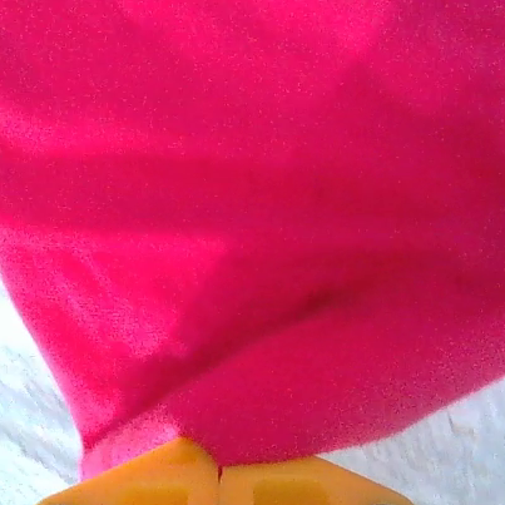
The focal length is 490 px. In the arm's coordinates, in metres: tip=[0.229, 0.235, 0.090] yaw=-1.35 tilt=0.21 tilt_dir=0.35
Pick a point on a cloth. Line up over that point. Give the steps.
Cloth: at (313, 193)
Spot straight below the gripper: (223, 331)
Gap right in the image ≈ 0.028 m
Gap up in the image ≈ 0.044 m
Image right, in the arm's axes = (cos(yaw), sin(yaw)) = (cos(-1.35), sin(-1.35)) = (0.219, -0.976)
Image up, in the arm's axes = (-sin(yaw), cos(yaw)) = (0.976, 0.219)
Move = gap right × image right + gap up × image up = 0.028 × (0.219, -0.976) + 0.044 × (0.976, 0.219) = (0.049, -0.018) m
Goal = tip + move = (0.229, 0.235) + (0.049, -0.018) = (0.278, 0.217) m
Distance to move = √(0.049² + (-0.018)²) = 0.052 m
Lined up before the move (within 0.02 m)? 0.052 ≥ 0.02, so no
